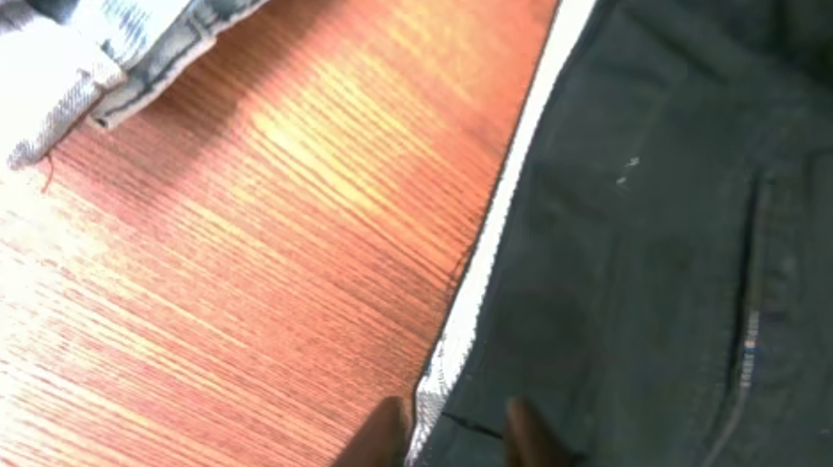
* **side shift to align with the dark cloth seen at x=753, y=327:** 11 centimetres to the right
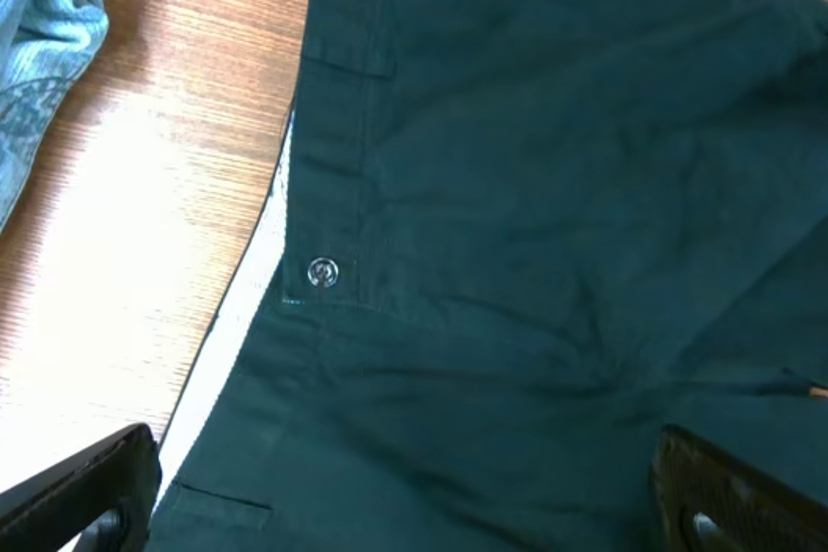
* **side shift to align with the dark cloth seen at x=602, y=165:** 11 centimetres to the right
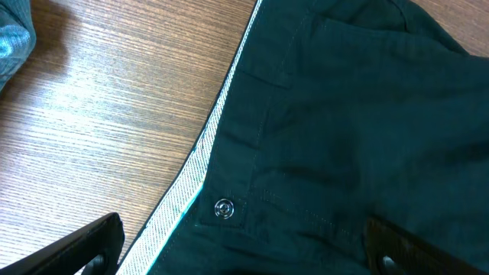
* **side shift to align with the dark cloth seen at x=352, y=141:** 10 centimetres to the right
